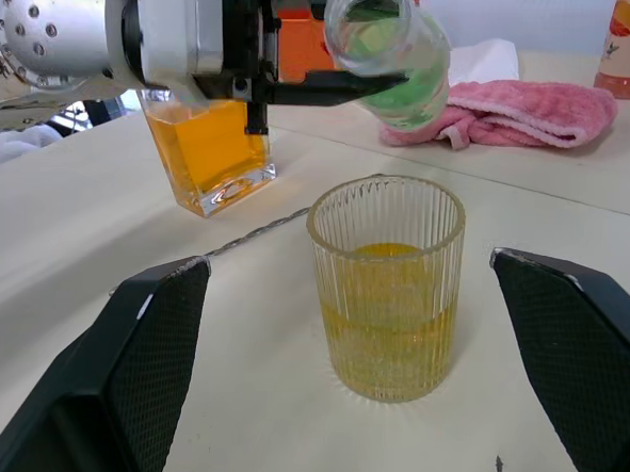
<question>what is distance between the spot at [388, 110] and the spot at [383, 66]
[a] 4.5 centimetres
[b] 1.9 centimetres
[c] 7.0 centimetres
[d] 2.9 centimetres</question>
<answer>a</answer>
<question>how far is the spot at [390, 357] from the spot at [255, 12] in real life
[a] 25.6 centimetres
[b] 17.0 centimetres</question>
<answer>b</answer>
<question>Is the spot at [578, 273] more distant from the camera than 4 centimetres?
[a] No
[b] Yes</question>
<answer>b</answer>
<question>Which has the larger depth value, the spot at [447, 167] or the spot at [390, 357]?
[a] the spot at [447, 167]
[b] the spot at [390, 357]</question>
<answer>a</answer>
